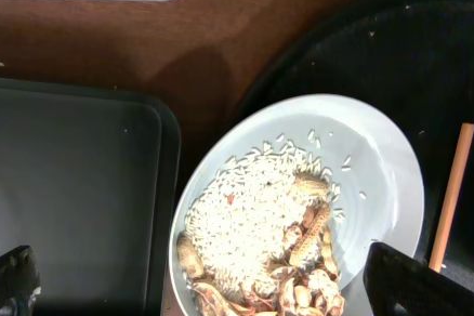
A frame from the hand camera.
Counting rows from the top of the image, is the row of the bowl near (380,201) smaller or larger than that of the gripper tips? Smaller
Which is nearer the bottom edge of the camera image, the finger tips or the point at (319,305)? The point at (319,305)
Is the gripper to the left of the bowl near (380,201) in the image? Yes
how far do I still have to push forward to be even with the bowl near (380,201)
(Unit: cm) 14.2
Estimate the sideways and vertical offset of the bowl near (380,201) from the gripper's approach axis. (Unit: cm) right: 13.2 / down: 8.3
